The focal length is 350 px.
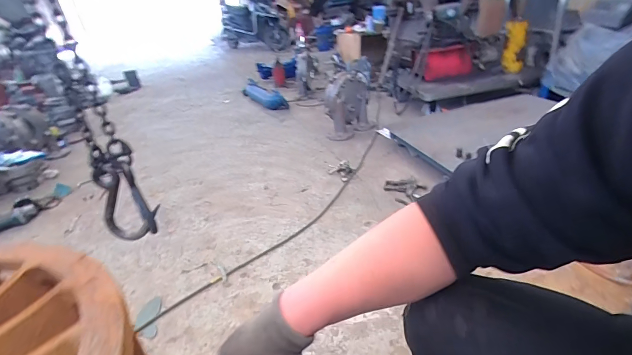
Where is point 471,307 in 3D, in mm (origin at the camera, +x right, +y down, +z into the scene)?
(180, 151, 409)

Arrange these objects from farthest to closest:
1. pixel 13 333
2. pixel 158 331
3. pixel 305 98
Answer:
pixel 305 98 > pixel 158 331 > pixel 13 333

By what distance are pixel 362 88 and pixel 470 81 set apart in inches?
30.87

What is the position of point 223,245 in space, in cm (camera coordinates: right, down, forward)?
(-35.2, 25.8, 134.7)

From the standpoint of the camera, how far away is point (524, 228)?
1.007 ft

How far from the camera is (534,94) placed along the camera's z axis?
7.623 ft

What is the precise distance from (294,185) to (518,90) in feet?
5.613

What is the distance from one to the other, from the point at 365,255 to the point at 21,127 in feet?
8.306

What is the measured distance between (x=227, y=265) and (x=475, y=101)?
185.2 cm

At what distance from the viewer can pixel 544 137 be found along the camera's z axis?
0.976ft

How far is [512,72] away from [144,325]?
8.507ft

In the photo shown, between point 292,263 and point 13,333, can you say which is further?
point 292,263

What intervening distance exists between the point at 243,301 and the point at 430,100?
64.62 inches

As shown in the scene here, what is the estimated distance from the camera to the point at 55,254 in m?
0.271

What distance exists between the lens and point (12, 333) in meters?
0.213

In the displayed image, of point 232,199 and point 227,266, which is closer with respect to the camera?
point 227,266

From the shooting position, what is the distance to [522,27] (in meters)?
2.403

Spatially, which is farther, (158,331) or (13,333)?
(158,331)

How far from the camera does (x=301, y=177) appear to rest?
5.708 feet

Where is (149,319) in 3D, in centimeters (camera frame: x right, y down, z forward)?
(-49.0, 42.0, 104.1)

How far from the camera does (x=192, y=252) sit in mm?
1335

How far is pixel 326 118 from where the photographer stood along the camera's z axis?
7.734 feet

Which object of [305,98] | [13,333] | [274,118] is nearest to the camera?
[13,333]
